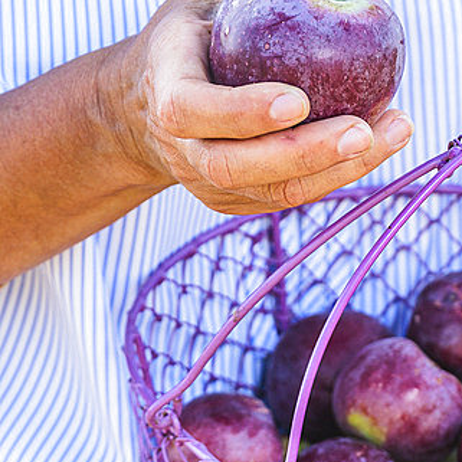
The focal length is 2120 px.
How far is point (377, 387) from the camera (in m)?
0.950
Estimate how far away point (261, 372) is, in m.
1.018
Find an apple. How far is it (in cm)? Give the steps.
Position in the image: (310, 41)
Opposite edges: (215, 12), (402, 69)
Apparent size = √((402 - 215)² + (69 - 12)²) = 195 px
True size ≈ 7.2 cm
Depth = focal length × true size / apparent size = 2120 × 7.2 / 195 = 78.3 cm
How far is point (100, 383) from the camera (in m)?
0.919
